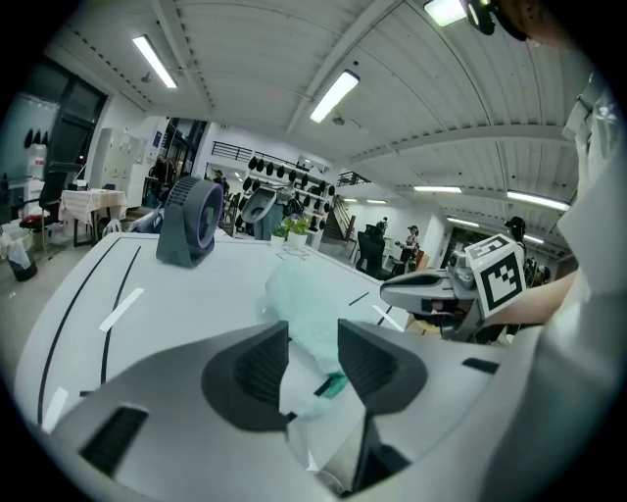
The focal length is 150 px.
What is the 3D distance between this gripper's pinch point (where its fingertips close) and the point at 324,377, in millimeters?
97

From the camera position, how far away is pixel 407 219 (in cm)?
467.1

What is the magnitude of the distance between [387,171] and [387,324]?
4563mm

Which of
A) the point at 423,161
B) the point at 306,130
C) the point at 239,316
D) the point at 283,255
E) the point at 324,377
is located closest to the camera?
the point at 324,377

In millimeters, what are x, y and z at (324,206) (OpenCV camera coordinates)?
(240, -1015, 3346)

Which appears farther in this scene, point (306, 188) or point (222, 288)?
point (306, 188)

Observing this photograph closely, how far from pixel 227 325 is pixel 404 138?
11.149 ft

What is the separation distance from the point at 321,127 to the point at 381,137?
1.244m

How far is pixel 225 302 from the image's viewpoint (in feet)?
0.686

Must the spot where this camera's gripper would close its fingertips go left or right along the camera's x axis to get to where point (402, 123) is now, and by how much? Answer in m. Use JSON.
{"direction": "right", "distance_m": 1.397}

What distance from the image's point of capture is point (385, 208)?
5.169 metres

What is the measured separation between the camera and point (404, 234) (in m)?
4.746

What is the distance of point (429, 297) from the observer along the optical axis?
0.488ft

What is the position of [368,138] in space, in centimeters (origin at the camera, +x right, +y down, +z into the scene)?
(112.5, -230.7, 253.3)

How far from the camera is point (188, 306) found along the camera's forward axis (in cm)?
16.7

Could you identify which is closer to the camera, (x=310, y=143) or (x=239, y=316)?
(x=239, y=316)

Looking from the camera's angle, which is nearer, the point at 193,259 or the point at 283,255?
the point at 193,259

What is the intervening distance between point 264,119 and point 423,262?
6.307 m

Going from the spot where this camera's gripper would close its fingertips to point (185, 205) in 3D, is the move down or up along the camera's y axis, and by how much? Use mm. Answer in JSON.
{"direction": "up", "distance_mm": 135}

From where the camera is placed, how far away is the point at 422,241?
14.190 feet

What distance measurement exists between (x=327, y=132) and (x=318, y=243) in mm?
2726

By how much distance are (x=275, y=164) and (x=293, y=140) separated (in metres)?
1.056

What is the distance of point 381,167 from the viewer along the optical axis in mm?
3567

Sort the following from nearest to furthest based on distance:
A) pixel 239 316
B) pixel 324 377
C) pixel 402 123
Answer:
pixel 324 377, pixel 239 316, pixel 402 123

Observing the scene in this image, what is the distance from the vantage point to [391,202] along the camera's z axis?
503.5 cm

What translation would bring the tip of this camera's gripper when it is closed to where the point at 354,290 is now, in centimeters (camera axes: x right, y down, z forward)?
(10.1, 5.8, 28.0)

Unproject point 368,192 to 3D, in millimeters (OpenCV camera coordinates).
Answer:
(2099, -2219, 5308)
